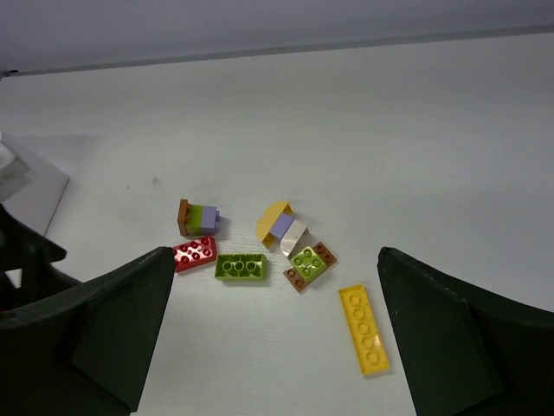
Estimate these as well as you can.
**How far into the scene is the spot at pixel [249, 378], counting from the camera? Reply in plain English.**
It's roughly 39.9 centimetres from the lens.

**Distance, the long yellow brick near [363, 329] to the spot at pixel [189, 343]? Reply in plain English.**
~21.7 centimetres

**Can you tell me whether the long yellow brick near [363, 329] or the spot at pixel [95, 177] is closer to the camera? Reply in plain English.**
The long yellow brick near [363, 329] is nearer the lens.

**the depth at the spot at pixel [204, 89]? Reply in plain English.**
60.9 centimetres.

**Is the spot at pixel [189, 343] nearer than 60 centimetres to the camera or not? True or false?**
true

